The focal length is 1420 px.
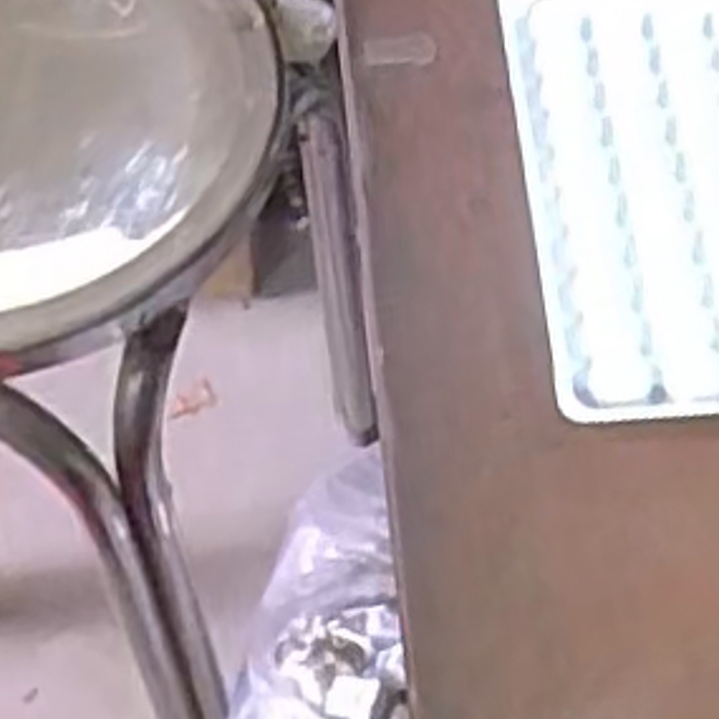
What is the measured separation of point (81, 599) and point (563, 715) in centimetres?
80.4

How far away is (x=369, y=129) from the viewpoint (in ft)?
1.116

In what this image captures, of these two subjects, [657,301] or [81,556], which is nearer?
[657,301]

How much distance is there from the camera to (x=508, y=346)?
0.998 ft

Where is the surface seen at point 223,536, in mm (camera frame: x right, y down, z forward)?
(-96, 126, 1059)

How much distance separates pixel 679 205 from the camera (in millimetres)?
325

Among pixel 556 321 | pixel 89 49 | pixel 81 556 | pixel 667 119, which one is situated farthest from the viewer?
pixel 81 556

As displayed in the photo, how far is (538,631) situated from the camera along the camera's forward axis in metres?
0.274

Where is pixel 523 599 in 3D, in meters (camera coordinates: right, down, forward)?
(0.032, 0.046, 0.277)

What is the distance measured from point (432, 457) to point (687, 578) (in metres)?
0.057

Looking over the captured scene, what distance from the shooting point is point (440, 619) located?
276 millimetres

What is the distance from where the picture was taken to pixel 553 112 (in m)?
0.339

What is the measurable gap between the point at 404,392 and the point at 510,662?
0.062 meters

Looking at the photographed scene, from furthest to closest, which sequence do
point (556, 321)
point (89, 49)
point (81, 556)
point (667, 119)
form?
point (81, 556)
point (89, 49)
point (667, 119)
point (556, 321)

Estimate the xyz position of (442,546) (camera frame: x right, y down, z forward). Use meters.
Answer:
(0.017, 0.036, 0.284)

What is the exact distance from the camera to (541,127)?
0.336 m

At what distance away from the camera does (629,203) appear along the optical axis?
0.324 meters

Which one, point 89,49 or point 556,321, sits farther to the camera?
point 89,49

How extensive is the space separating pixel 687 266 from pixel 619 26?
0.244 feet

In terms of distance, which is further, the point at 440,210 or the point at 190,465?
the point at 190,465

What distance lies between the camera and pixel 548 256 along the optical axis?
31.4 cm

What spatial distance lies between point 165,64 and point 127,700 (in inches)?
19.16

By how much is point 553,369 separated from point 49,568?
31.32 inches
